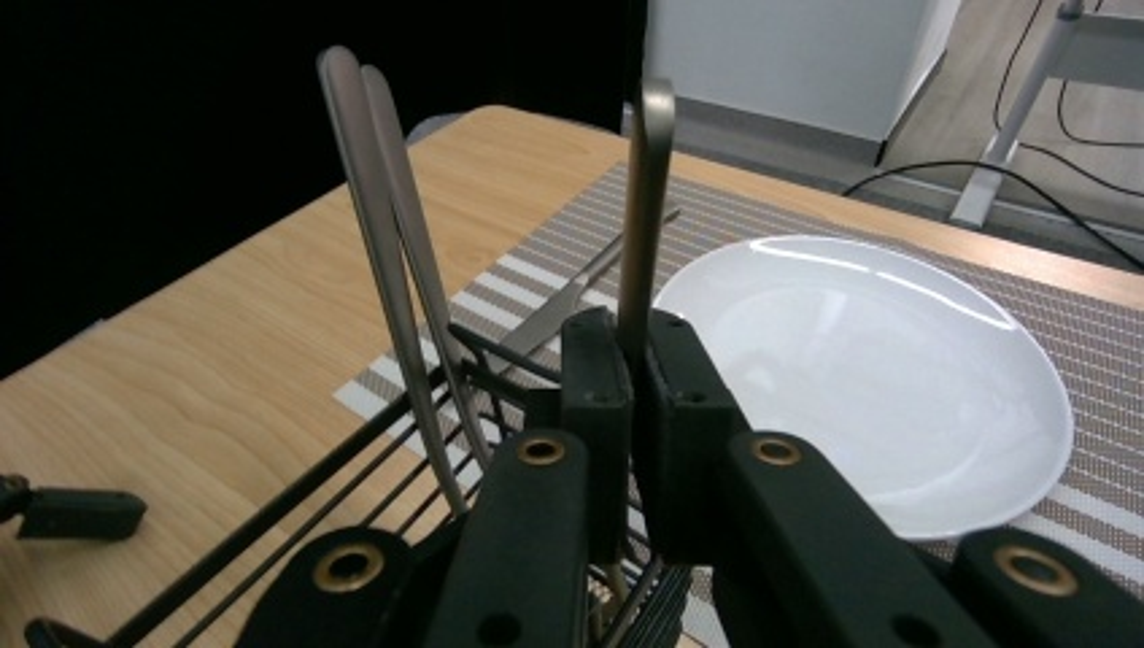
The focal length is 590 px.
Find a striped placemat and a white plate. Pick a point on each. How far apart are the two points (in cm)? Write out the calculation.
Striped placemat: pixel (1085, 330), depth ≈ 32.5 cm
White plate: pixel (875, 360), depth ≈ 31.2 cm
Offset across the image ≈ 12.6 cm
Depth offset = 32.5 − 31.2 = 1.3 cm
Distance = √(offset across the image² + depth offset²) = √(12.6² + 1.3²) = 12.7 cm
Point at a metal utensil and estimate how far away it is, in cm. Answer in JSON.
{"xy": [540, 322], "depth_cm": 34.7}
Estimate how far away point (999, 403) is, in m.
0.284
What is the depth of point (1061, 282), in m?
0.355
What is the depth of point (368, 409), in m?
0.314
